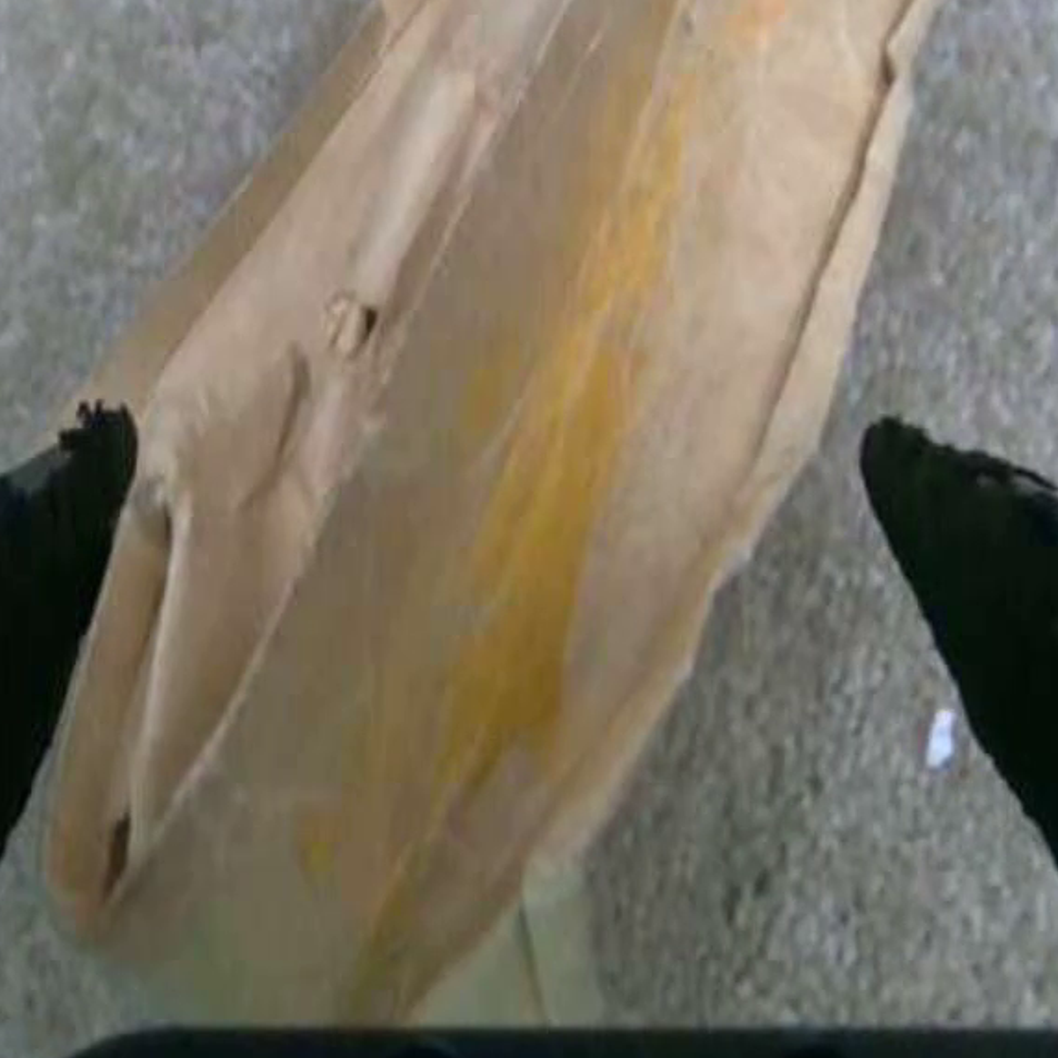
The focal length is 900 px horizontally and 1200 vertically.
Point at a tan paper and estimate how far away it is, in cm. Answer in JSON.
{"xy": [475, 390], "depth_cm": 10.5}
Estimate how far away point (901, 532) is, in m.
0.114
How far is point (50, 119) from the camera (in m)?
0.159
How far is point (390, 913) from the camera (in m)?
0.098
